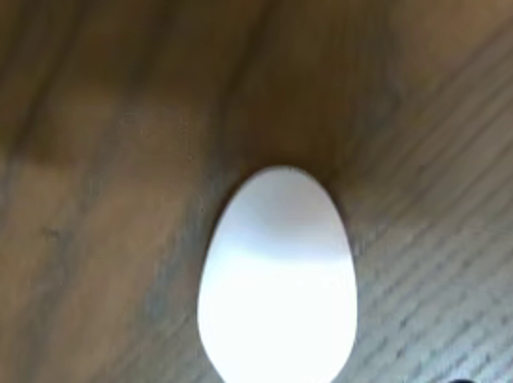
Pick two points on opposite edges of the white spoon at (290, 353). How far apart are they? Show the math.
Physical size ≈ 3.1 cm
Opposite edges: (207, 353), (348, 353)
Size in pixels = 348 - 207 = 141 px
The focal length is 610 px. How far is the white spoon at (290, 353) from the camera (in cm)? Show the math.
Distance from the camera = focal length * physical size / size in pixels = 610 * 3.1 / 141 = 13.4 cm
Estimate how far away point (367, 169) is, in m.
0.128
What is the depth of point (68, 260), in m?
0.144
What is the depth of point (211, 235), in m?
0.137
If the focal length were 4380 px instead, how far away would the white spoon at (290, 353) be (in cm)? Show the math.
Distance from the camera = focal length * physical size / size in pixels = 4380 * 3.1 / 141 = 96.3 cm
